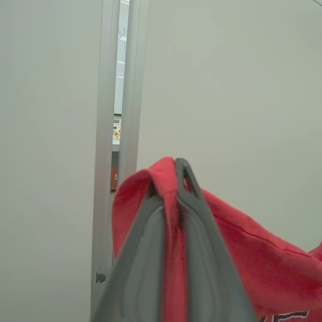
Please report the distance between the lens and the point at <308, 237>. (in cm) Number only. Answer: 79.5
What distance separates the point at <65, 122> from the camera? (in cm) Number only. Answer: 39.0
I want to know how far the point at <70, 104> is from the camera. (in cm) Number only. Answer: 39.1
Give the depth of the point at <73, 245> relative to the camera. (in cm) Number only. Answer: 42.8
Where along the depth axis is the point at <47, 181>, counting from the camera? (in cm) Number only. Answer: 39.1
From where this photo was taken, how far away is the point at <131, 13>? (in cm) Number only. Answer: 41.7
